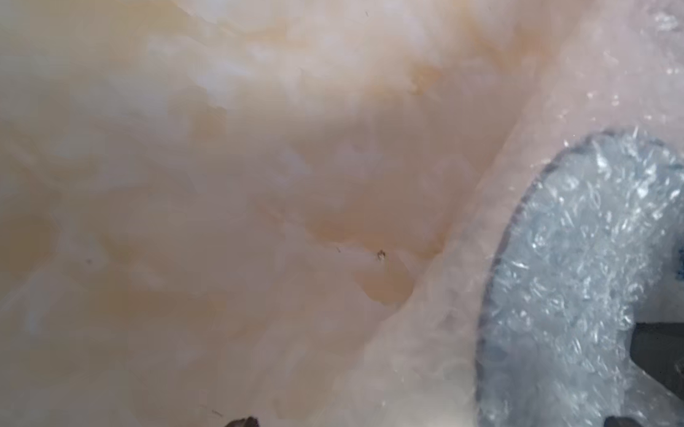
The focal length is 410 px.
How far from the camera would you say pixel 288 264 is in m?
0.131

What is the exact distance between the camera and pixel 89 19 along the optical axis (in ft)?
0.392

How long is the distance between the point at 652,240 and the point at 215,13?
0.152 meters

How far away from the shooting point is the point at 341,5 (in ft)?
0.458

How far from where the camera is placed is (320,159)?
136 mm

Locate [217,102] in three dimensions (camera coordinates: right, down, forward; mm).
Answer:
(-34, -30, 127)

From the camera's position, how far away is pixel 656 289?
0.409 ft

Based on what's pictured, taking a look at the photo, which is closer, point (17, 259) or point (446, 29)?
point (17, 259)

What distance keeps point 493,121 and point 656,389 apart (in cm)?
10.9

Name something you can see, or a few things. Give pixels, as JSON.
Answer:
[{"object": "covered bowl", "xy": [568, 306]}]

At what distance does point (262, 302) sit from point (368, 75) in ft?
0.252

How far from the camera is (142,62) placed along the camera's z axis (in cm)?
12.2

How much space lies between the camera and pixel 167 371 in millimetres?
121

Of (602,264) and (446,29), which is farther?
(446,29)

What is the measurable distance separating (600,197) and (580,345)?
44mm

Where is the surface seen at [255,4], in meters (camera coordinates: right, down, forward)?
(-0.024, -0.058, 0.131)

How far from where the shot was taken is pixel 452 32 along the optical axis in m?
0.152
